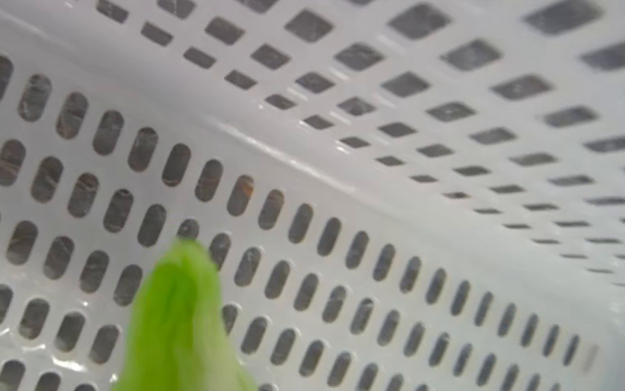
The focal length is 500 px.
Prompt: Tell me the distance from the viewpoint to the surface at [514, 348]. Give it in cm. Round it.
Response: about 18 cm

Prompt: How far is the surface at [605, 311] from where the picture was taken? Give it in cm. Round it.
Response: about 19 cm

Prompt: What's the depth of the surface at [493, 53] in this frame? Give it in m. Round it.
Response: about 0.09 m

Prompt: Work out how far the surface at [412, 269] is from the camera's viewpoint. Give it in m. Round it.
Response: about 0.16 m

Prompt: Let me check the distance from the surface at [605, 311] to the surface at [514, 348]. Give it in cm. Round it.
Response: about 3 cm

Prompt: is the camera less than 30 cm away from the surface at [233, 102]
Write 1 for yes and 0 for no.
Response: 1

